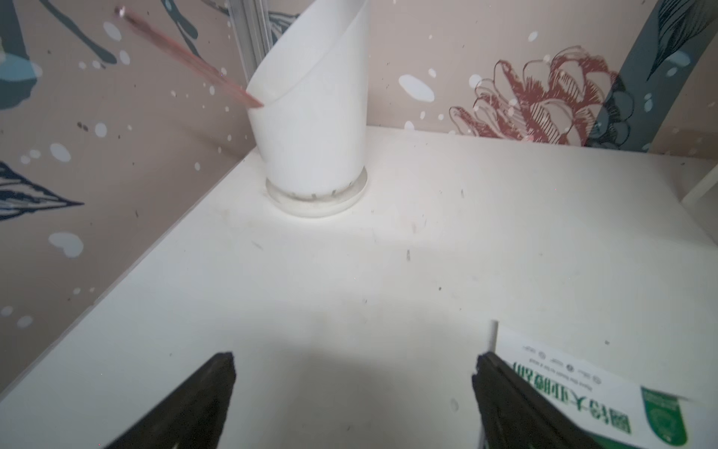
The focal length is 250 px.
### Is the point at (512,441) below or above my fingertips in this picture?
below

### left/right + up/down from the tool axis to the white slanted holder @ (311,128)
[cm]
left: 3.5; up: 5.7

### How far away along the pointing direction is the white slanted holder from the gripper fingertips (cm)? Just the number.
15.0

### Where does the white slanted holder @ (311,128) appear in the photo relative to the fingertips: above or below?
above

